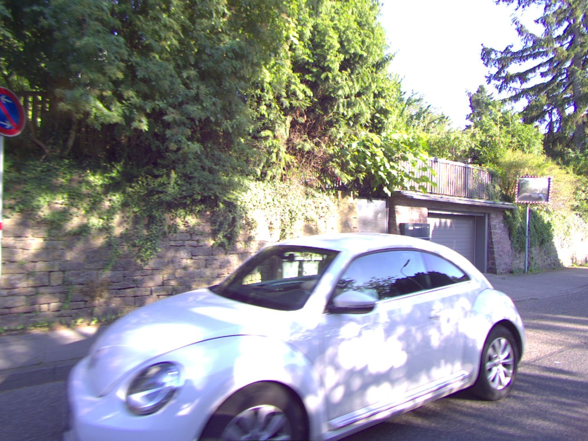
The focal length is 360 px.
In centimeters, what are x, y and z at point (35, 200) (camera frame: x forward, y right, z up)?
(495, -368, 27)

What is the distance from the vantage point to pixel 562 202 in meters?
16.4

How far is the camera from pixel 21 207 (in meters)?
4.84

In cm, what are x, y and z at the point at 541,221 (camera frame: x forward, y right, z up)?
(1522, 997, -3)

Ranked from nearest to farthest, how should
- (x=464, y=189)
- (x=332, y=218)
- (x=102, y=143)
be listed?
(x=102, y=143) → (x=332, y=218) → (x=464, y=189)

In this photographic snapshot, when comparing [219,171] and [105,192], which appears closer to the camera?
[105,192]

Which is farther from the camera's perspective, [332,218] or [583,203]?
[583,203]

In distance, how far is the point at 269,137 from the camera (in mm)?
7381

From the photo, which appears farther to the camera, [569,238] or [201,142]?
[569,238]

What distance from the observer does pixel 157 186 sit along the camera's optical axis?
18.8ft

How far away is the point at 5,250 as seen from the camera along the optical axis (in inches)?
185

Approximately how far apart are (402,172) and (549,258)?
10.8 meters

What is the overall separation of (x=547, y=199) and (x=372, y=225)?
1002 centimetres

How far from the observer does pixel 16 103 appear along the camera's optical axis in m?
4.69

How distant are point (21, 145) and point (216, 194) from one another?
3040 mm

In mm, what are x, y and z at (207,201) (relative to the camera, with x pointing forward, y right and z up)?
(6514, -1588, 328)

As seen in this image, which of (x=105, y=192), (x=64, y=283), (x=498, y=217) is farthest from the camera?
(x=498, y=217)

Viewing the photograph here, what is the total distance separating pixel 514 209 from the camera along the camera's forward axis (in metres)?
13.4

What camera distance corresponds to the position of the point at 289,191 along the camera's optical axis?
7.78 m

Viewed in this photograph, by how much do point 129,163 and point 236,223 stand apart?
2117mm

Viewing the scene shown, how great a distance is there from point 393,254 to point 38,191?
4932 mm

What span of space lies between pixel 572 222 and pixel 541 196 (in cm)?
637

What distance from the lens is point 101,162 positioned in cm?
581
